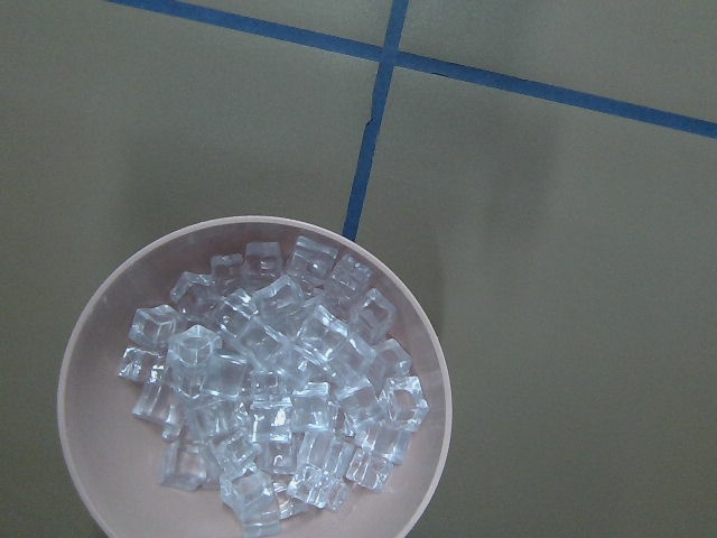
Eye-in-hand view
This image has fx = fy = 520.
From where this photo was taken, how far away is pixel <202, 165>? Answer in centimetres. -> 35 centimetres.
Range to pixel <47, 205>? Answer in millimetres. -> 353 millimetres.
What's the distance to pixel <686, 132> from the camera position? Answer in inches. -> 14 inches.
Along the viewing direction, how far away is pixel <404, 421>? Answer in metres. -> 0.30 metres.
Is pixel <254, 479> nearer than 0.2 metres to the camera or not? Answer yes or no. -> No.
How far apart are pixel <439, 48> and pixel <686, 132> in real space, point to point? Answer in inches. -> 7 inches.
